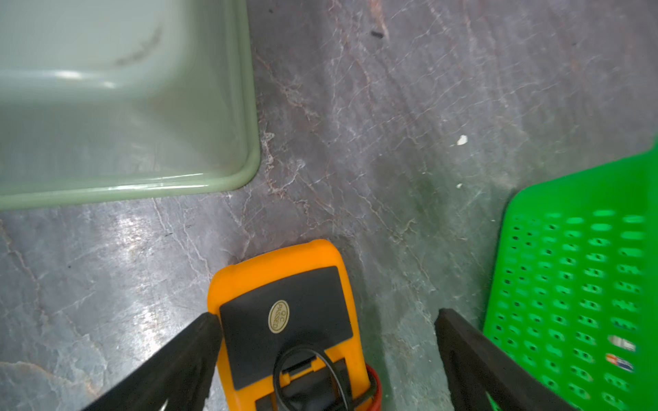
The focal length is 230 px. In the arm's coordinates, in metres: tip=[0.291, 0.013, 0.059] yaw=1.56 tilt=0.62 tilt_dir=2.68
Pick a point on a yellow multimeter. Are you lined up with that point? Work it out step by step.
Yellow multimeter: at (284, 281)
Going straight down, the gripper lands at: (320, 313)
Error right in the image ≈ -0.016 m
Error up in the image ≈ 0.015 m
Image right, in the arm's axes = (cos(yaw), sin(yaw)) = (cos(1.56), sin(1.56)) = (0.011, 1.000)
Image up, in the arm's axes = (-sin(yaw), cos(yaw)) = (-1.000, 0.011)
Move = error right × image right + error up × image up = -0.016 × (0.011, 1.000) + 0.015 × (-1.000, 0.011) = (-0.015, -0.016) m
New position = tip + move = (0.291, 0.013) + (-0.015, -0.016) = (0.276, -0.003) m
Length of the move = √((-0.015)² + (-0.016)²) = 0.022 m
Lined up (within 0.02 m)? 0.022 ≥ 0.02, so no
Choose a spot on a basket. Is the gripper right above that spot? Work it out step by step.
Basket: at (570, 271)
Going straight down, the gripper lands at: (320, 313)
Error right in the image ≈ 0.136 m
Error up in the image ≈ 0.013 m
Image right, in the arm's axes = (cos(yaw), sin(yaw)) = (cos(1.56), sin(1.56)) = (0.011, 1.000)
Image up, in the arm's axes = (-sin(yaw), cos(yaw)) = (-1.000, 0.011)
Move = error right × image right + error up × image up = 0.136 × (0.011, 1.000) + 0.013 × (-1.000, 0.011) = (-0.012, 0.136) m
New position = tip + move = (0.291, 0.013) + (-0.012, 0.136) = (0.279, 0.149) m
Length of the move = √((-0.012)² + 0.136²) = 0.137 m
Lined up (within 0.02 m)? 0.137 ≥ 0.02, so no
